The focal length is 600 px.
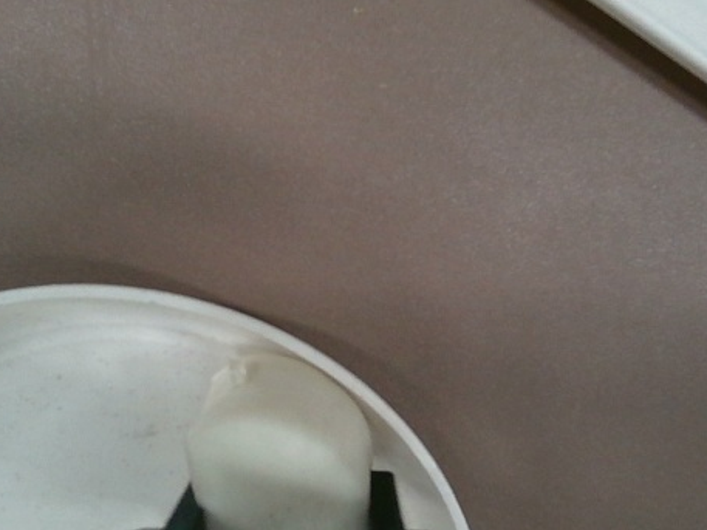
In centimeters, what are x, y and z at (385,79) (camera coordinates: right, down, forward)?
(0.8, -4.7, 15.5)

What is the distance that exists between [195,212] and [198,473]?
67 millimetres

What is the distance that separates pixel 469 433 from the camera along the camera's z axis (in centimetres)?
17.0

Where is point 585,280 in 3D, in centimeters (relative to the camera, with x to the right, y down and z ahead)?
(6.3, 0.4, 16.6)

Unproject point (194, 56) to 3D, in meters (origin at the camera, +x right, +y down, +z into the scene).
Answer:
(-0.040, -0.052, 0.151)

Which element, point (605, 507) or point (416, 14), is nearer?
point (416, 14)

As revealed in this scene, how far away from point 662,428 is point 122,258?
0.524ft

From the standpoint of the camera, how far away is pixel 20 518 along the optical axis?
0.522 ft

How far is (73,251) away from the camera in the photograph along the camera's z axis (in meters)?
0.156

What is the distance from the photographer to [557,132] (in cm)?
15.9

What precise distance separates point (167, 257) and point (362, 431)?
6.9 centimetres

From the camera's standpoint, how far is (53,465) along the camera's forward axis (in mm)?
157

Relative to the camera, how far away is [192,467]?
12.9cm

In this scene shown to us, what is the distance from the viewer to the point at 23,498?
0.158m

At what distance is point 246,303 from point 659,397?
0.394ft

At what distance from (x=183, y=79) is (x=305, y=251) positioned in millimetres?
53

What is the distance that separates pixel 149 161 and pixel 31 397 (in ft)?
0.230

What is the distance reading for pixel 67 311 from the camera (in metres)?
0.144

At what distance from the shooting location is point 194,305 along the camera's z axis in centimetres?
14.1
